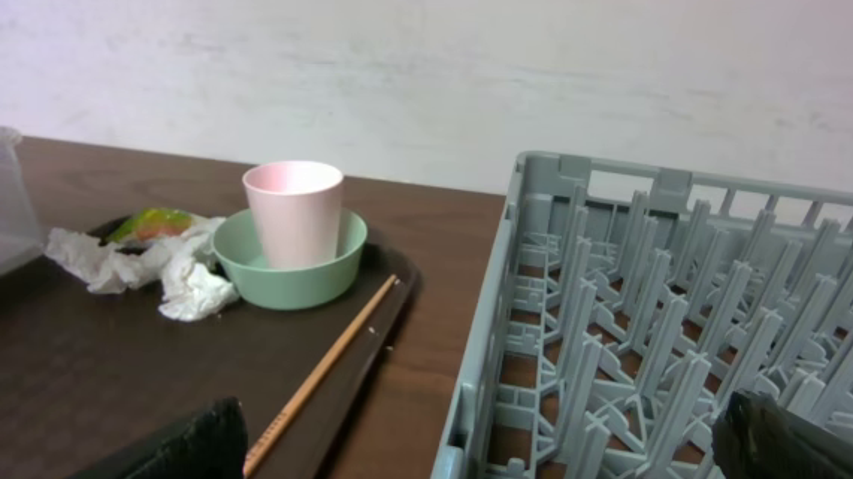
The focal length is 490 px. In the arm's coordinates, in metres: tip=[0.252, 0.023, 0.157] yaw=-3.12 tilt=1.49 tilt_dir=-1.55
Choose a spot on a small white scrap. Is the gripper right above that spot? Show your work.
Small white scrap: pixel (177, 260)
Where the gripper would land: below the picture
Error right in the picture ≈ -0.220 m
Error up in the picture ≈ 0.251 m
Picture right, in the arm's axes = (cos(yaw), sin(yaw)) = (cos(-3.12), sin(-3.12)) = (-1.000, -0.022)
Picture up, in the arm's axes = (-sin(yaw), cos(yaw)) = (0.022, -1.000)
Move = error right × picture right + error up × picture up = -0.220 × (-1.000, -0.022) + 0.251 × (0.022, -1.000) = (0.226, -0.246) m
New position = tip + move = (0.252, 0.023) + (0.226, -0.246) = (0.478, -0.223) m
Distance to move = √(0.226² + (-0.246)²) = 0.334 m
Lined up (within 0.02 m)? 0.334 ≥ 0.02, so no
